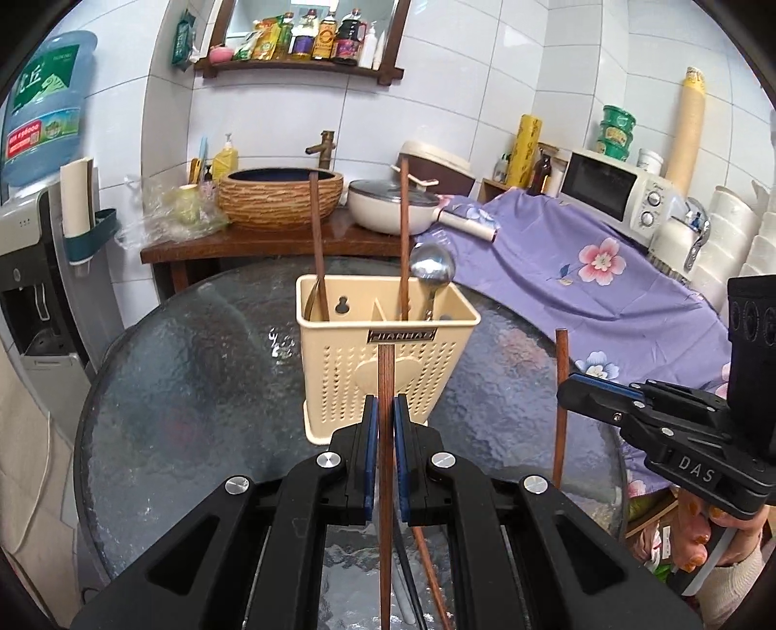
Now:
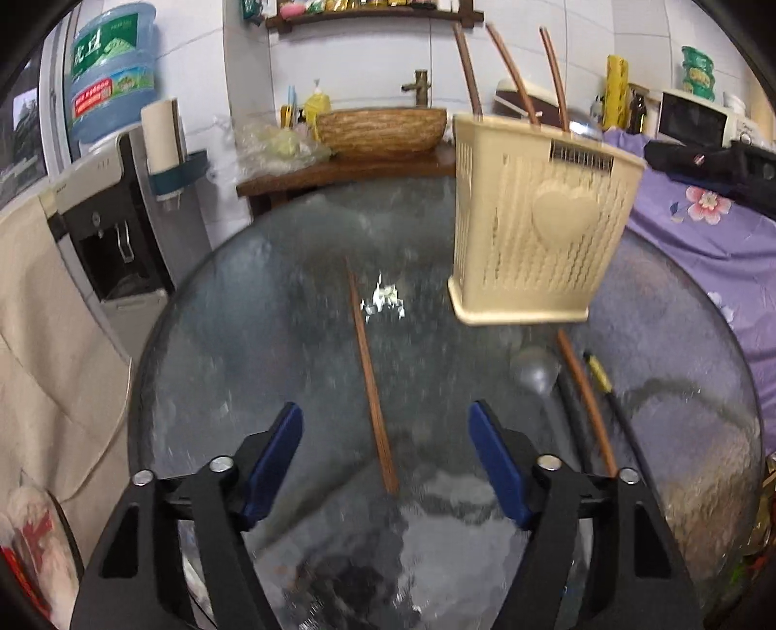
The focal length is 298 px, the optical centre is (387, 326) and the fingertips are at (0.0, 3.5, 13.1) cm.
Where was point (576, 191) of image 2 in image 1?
[397, 357]
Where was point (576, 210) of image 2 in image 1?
[398, 370]
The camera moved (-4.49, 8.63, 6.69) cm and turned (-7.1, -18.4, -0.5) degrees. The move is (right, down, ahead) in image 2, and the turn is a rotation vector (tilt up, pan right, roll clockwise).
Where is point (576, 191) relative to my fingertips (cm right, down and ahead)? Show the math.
Match in image 1: (397, 357)
Lens distortion: too large to triangulate
Estimated depth: about 15.4 cm
Right of the camera: about 12.6 cm
Down from the camera: about -9.0 cm
From the fingertips = (right, down, depth) - fingertips = (12.6, -9.0, 15.4) - (0.0, 3.5, 13.1) = (12.6, -12.5, 2.3) cm
Would the fingertips close on that exact spot? no
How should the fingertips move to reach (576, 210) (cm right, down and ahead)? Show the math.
Match in image 1: (398, 370)
Lens distortion: too large to triangulate
Estimated depth: about 16.3 cm
Right of the camera: about 13.0 cm
Down from the camera: about -8.0 cm
From the fingertips = (right, down, depth) - fingertips = (13.0, -8.0, 16.3) - (0.0, 3.5, 13.1) = (13.0, -11.5, 3.2) cm
Would the fingertips close on that exact spot? no
